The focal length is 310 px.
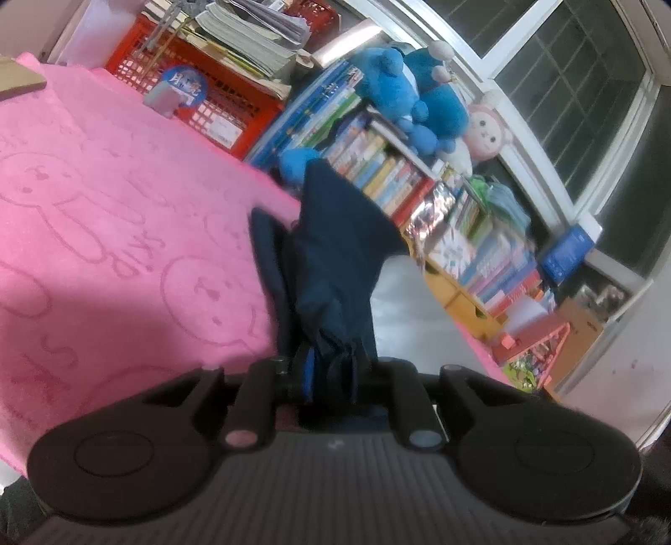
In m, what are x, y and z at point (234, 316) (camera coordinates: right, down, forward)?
(-0.055, 0.025, 0.164)

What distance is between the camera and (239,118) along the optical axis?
49.0cm

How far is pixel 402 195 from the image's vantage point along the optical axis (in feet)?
2.217

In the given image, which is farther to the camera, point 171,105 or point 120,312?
point 171,105

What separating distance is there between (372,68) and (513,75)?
66.3 centimetres

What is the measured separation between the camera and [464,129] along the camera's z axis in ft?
2.074

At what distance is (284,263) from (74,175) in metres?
0.159

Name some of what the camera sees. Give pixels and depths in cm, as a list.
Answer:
- pink fleece blanket [105, 210]: 14.3 cm

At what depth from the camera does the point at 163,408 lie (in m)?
0.063

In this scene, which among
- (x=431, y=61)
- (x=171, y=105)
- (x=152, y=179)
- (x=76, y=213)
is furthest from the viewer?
(x=431, y=61)

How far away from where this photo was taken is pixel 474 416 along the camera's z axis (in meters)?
0.062

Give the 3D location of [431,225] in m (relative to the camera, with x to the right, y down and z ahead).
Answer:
(0.232, -0.110, 0.724)

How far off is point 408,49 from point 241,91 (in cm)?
39.4

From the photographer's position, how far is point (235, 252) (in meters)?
0.230

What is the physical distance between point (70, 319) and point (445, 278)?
757mm

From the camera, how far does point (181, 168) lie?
0.288 meters

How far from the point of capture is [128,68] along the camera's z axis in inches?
15.28

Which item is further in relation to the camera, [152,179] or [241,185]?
[241,185]
